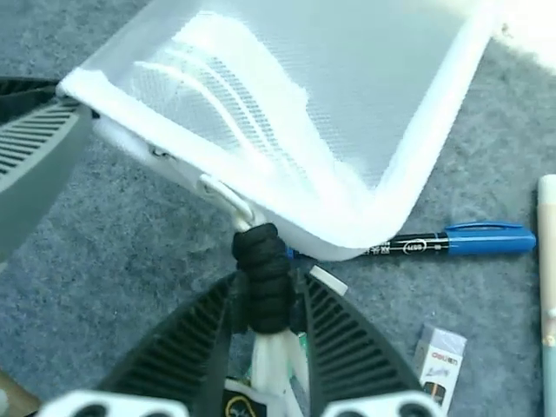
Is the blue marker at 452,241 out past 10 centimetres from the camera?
yes
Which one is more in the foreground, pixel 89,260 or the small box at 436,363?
the small box at 436,363
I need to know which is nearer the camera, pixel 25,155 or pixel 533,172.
pixel 25,155
